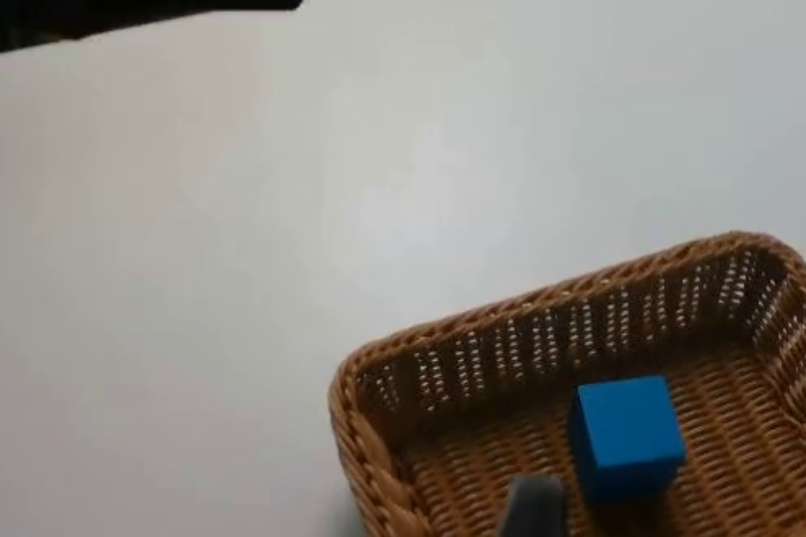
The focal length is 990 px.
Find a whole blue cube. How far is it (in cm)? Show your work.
Position in the image: (624, 432)
Opposite edges: (616, 381), (636, 496)
Apparent span = sqrt((636 - 616)^2 + (496 - 381)^2) = 117 px
True span ≈ 6.5 cm
Depth = focal length * true span / apparent span = 990 * 6.5 / 117 = 55.0 cm
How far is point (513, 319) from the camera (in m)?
0.56
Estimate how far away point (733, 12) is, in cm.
80.5
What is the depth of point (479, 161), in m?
0.70
